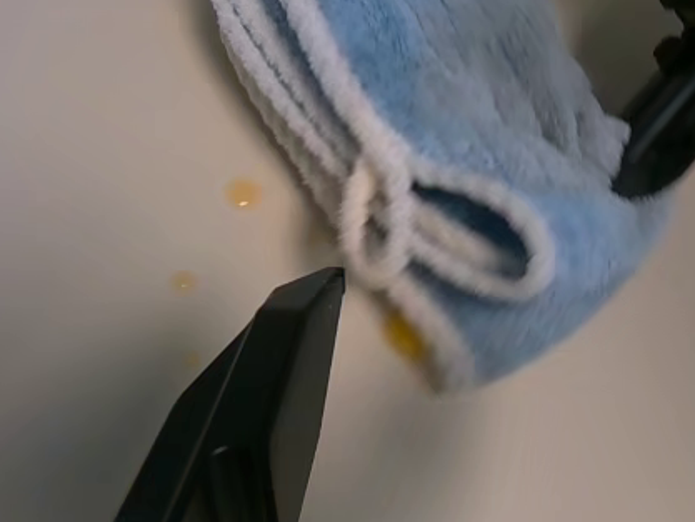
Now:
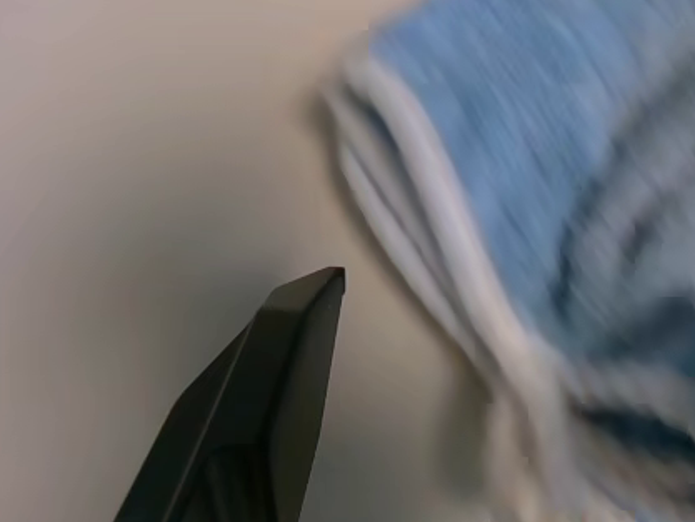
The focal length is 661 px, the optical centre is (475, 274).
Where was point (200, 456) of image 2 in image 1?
on the gripper
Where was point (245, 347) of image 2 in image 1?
on the gripper
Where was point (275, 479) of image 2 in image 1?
on the gripper
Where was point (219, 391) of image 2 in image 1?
on the gripper
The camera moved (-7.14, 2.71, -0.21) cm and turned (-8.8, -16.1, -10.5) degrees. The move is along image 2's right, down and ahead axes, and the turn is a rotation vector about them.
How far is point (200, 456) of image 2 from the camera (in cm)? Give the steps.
In image 1: it moves with the camera, so can't triangulate
Depth ≈ 7.4 cm
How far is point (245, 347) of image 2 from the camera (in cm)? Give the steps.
In image 1: it moves with the camera, so can't triangulate
Depth ≈ 9.1 cm
